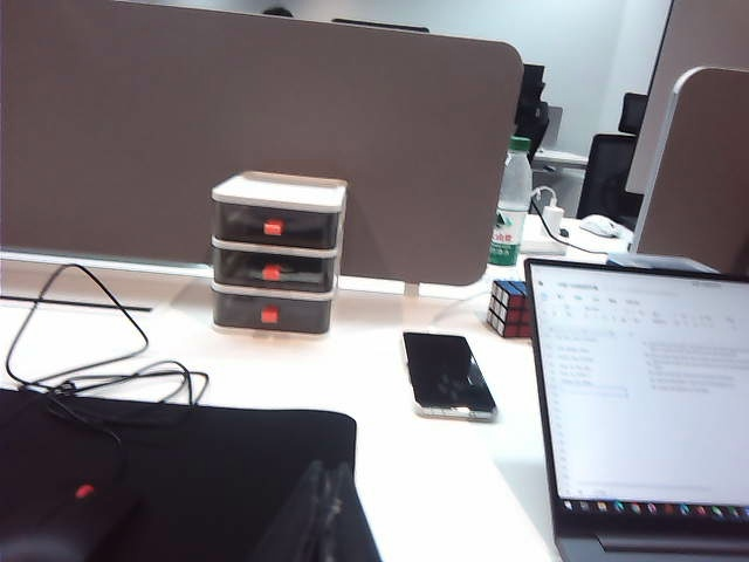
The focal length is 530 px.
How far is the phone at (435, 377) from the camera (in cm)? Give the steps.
Real size ≈ 7.4 cm
Endpoints: (409, 377), (483, 377)
Size in the image = 483 - 409 = 74 px
Distance from the camera = focal length * real size / size in the image = 530 * 7.4 / 74 = 53.0 cm
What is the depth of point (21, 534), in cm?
29.7
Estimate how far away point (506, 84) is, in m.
0.642
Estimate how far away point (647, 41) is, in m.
2.614
